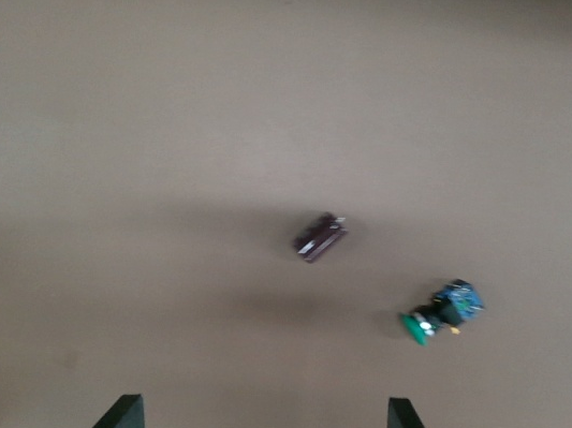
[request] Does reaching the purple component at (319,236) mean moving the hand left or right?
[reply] right
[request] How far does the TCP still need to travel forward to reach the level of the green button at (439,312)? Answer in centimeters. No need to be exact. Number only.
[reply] 27
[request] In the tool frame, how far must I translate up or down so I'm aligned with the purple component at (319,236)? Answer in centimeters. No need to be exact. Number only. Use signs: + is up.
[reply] 5
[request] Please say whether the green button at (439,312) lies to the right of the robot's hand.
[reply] Yes
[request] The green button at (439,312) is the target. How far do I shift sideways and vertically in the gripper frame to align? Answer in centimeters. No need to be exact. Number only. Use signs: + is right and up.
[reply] [16, -3]
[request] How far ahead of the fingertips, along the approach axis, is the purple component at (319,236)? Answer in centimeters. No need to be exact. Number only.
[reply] 26
